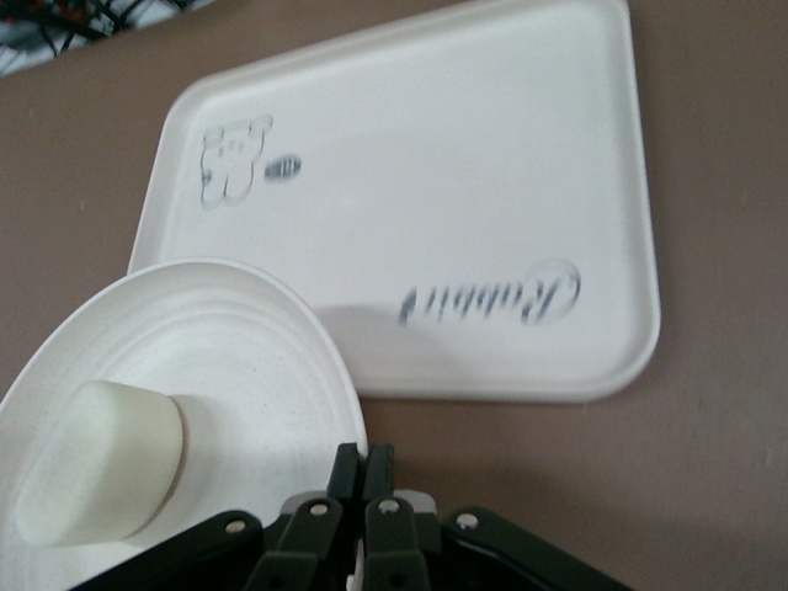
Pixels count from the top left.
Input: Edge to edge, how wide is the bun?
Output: 5.1 centimetres
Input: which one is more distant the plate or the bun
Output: the plate
